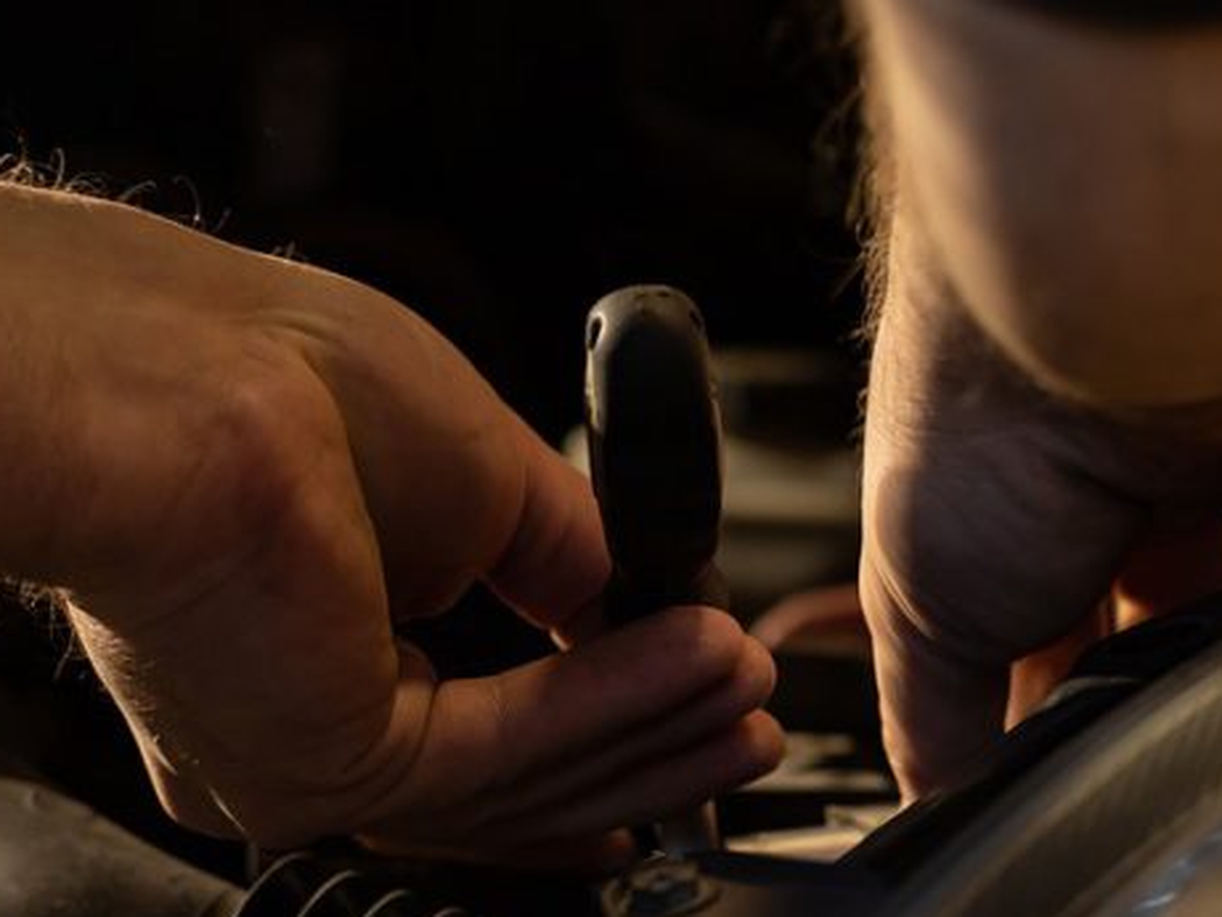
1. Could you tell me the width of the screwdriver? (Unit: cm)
2.7
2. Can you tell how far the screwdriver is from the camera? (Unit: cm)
89.8
